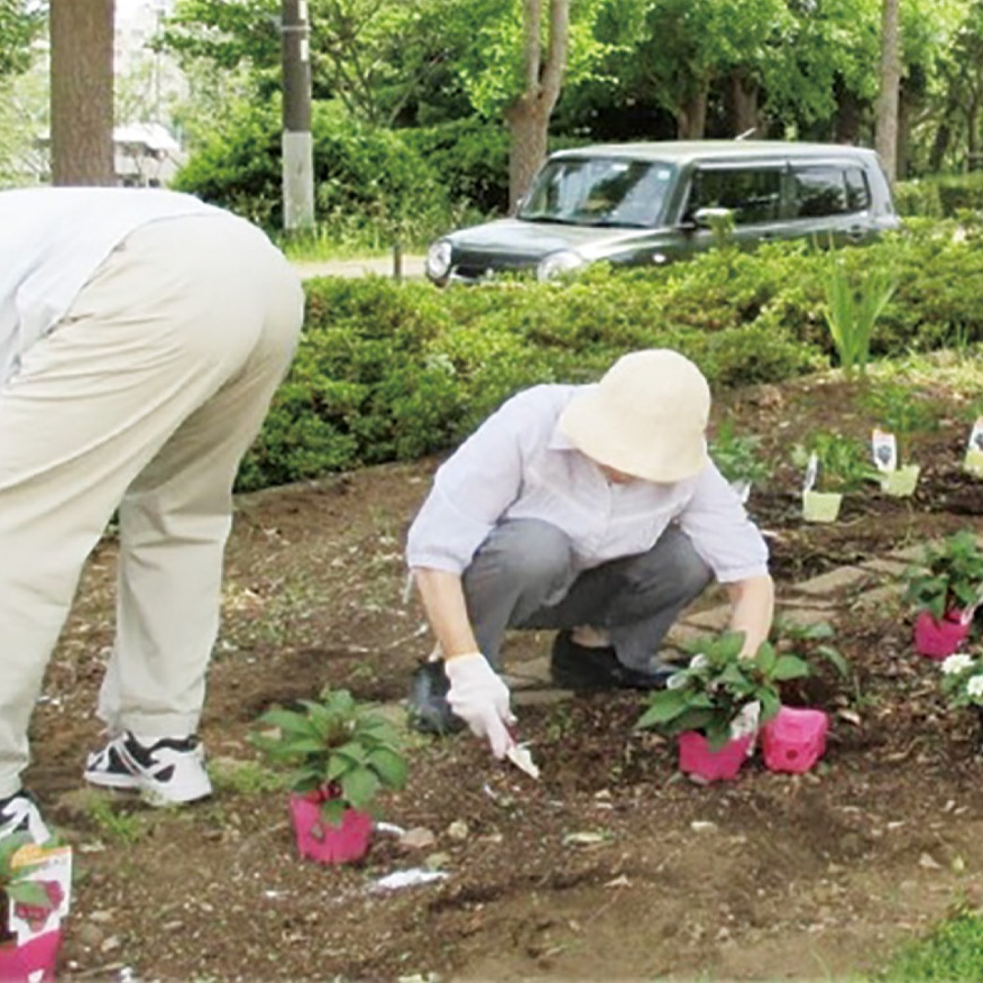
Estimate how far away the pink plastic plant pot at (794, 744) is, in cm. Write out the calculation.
Endpoints: (759, 740), (827, 740)
Physical size ≈ 12.6 cm
Apparent size = 827 - 759 = 68 px
Focal length ≈ 1770 px
Distance from the camera = focal length × physical size / apparent size = 1770 × 12.6 / 68 = 328.0 cm
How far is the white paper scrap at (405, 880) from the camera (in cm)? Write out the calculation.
Endpoints: (371, 885), (446, 872)
Physical size ≈ 12.8 cm
Apparent size = √((446 - 371)² + (885 - 872)²) = 76 px
Distance from the camera = focal length × physical size / apparent size = 1770 × 12.8 / 76 = 298.1 cm
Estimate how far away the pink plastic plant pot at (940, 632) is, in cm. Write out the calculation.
Endpoints: (912, 635), (968, 635)
Physical size ≈ 12.6 cm
Apparent size = 968 - 912 = 56 px
Distance from the camera = focal length × physical size / apparent size = 1770 × 12.6 / 56 = 398.2 cm
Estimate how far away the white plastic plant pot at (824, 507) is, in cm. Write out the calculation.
Endpoints: (801, 507), (840, 507)
Physical size ≈ 12.0 cm
Apparent size = 840 - 801 = 39 px
Distance from the camera = focal length × physical size / apparent size = 1770 × 12.0 / 39 = 544.6 cm
